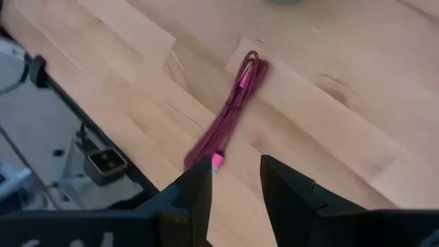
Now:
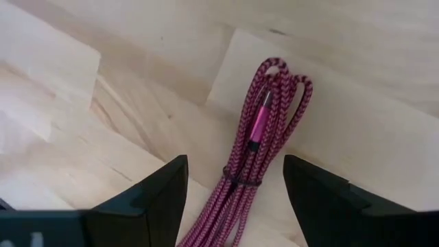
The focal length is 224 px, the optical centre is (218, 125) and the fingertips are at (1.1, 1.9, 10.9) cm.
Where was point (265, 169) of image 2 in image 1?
[244, 102]
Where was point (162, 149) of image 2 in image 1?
[197, 91]
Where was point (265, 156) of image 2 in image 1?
[245, 94]
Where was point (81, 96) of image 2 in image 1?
[158, 59]
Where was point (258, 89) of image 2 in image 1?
[246, 64]
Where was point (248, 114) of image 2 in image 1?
[240, 75]
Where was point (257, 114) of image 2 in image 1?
[244, 76]
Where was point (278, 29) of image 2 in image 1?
[261, 39]
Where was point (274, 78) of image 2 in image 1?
[253, 59]
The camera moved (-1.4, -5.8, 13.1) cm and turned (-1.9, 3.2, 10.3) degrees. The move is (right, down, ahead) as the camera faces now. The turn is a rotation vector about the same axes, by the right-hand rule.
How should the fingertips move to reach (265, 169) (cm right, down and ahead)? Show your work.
Match in image 1: (244, 102)
Lens distortion: small
With the camera's turn undone = (244, 102) rotated by (1.9, -3.2, -10.3) degrees = (226, 91)
Shift in y = 91 - 169 = -78 px
Pixels from centre = 91 - 125 = -34 px
Depth = (focal length * move down - pixels from centre * move ahead) / shift = (224 * (-5.8) - (-34) * 13.1) / (-78) = (-1299.2 - (-445.4)) / (-78) = -853.8 / (-78) = 10.9 cm
Right of the camera = (x - centre x) * depth / focal length = (265 - 218) * 10.9 / 224 = 2.3 cm
Down from the camera = (y - centre y) * depth / focal length = (169 - 125) * 10.9 / 224 = 2.1 cm
Offset = (right, down, depth) - fingertips = (2.3, 2.1, 10.9) - (1.1, 1.9, 10.9) = (1.2, 0.2, 0.0) cm
Between the fingers? yes
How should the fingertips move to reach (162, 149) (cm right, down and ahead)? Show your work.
Match in image 1: (197, 91)
Lens distortion: small
With the camera's turn undone = (197, 91) rotated by (1.9, -3.2, -10.3) degrees = (178, 89)
Shift in y = 89 - 149 = -60 px
Pixels from centre = 89 - 125 = -36 px
Depth = (focal length * move down - pixels from centre * move ahead) / shift = (224 * (-5.8) - (-36) * 13.1) / (-60) = (-1299.2 - (-471.6)) / (-60) = -827.6 / (-60) = 13.8 cm
Right of the camera = (x - centre x) * depth / focal length = (162 - 218) * 13.8 / 224 = -3.5 cm
Down from the camera = (y - centre y) * depth / focal length = (149 - 125) * 13.8 / 224 = 1.5 cm
Offset = (right, down, depth) - fingertips = (-3.5, 1.5, 13.8) - (1.1, 1.9, 10.9) = (-4.6, -0.4, 2.9) cm
Between the fingers? no
